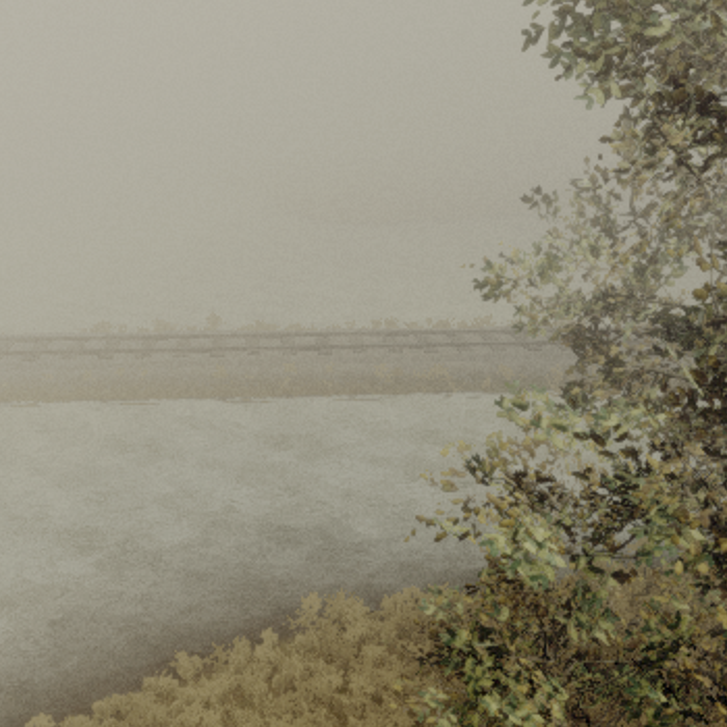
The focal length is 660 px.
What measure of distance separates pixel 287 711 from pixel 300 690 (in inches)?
19.4

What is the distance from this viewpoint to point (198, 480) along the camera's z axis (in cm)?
1888

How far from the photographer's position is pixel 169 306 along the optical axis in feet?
113

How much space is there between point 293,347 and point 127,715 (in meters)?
17.0

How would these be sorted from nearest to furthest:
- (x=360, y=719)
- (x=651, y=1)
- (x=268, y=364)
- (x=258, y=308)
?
(x=651, y=1) → (x=360, y=719) → (x=268, y=364) → (x=258, y=308)

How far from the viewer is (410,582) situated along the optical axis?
15095 mm

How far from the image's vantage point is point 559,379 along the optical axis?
85.8 ft

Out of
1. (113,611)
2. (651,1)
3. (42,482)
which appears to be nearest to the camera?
(651,1)

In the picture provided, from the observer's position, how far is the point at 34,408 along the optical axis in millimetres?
22889

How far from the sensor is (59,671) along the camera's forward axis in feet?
39.5

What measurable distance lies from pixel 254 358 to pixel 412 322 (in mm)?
8361

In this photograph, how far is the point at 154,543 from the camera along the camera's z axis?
52.6 feet

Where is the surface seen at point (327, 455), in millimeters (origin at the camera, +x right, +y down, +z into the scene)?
(-1186, 2958, 20625)

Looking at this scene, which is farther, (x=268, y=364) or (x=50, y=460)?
(x=268, y=364)

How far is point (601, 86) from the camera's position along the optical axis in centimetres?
648

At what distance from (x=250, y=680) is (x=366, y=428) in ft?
38.0

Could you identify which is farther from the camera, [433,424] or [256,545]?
[433,424]

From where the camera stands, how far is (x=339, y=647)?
40.6ft

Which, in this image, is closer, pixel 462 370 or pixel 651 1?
pixel 651 1
